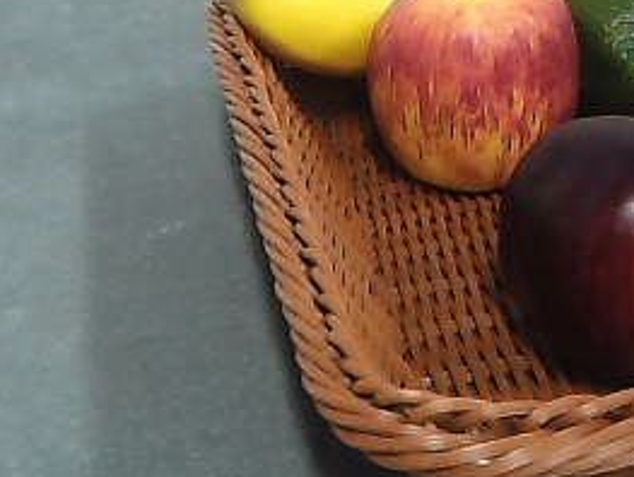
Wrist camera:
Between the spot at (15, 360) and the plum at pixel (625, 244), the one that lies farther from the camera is the spot at (15, 360).
